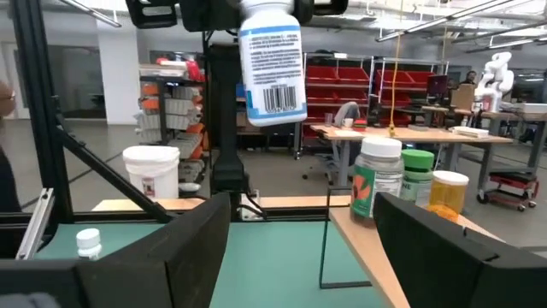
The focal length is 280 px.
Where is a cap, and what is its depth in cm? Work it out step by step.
Location: (379, 146)
Edge pixels: (361, 144), (401, 149)
Size in the image = sqrt((401 - 361)^2 + (149 - 144)^2) = 40 px
Real size ≈ 4.9 cm
Depth = focal length * real size / size in the image = 280 * 4.9 / 40 = 34.3 cm
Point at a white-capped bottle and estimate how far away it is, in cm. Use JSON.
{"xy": [88, 236], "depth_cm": 47.3}
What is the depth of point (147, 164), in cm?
222.8
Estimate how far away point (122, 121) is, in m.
5.162
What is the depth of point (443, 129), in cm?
297.3
